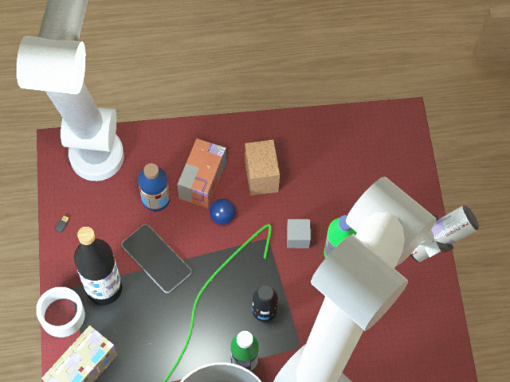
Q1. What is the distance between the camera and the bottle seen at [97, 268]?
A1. About 205 cm.

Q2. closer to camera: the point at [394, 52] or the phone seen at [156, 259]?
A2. The phone seen at [156, 259].

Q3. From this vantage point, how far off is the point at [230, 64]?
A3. About 337 cm.

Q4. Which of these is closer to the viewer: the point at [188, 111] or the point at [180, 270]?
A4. The point at [180, 270].

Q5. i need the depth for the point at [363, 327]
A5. About 160 cm.

